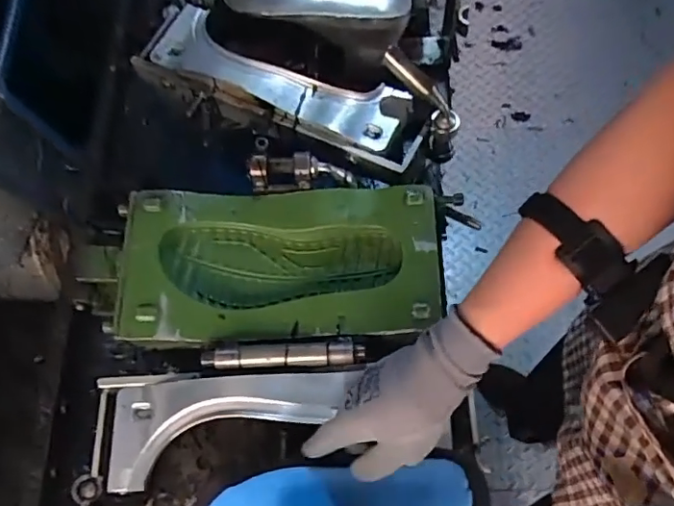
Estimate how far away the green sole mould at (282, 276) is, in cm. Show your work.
Endpoints: (77, 274), (441, 262)
Real size ≈ 39.5 cm
Apparent size = √((441 - 77)² + (274 - 262)²) = 364 px
Focal length ≈ 540 px
Distance from the camera = focal length × real size / apparent size = 540 × 39.5 / 364 = 58.6 cm
